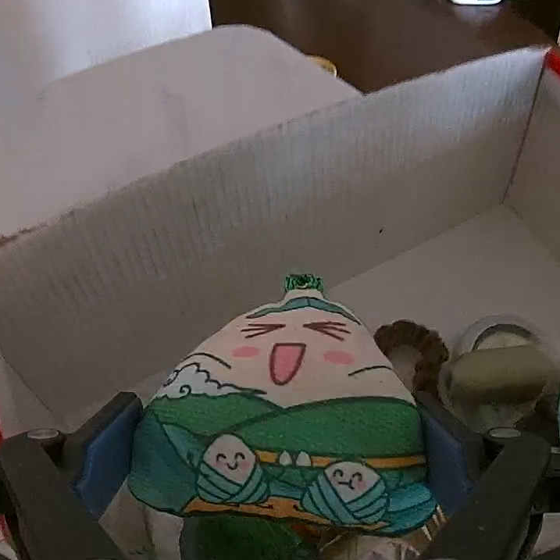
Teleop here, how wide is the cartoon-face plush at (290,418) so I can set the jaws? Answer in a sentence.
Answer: The breadth of the cartoon-face plush at (290,418) is about 63 millimetres.
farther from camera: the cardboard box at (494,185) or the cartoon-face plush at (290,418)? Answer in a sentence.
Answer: Checking the cardboard box at (494,185) against the cartoon-face plush at (290,418), the farther from the camera turns out to be the cardboard box.
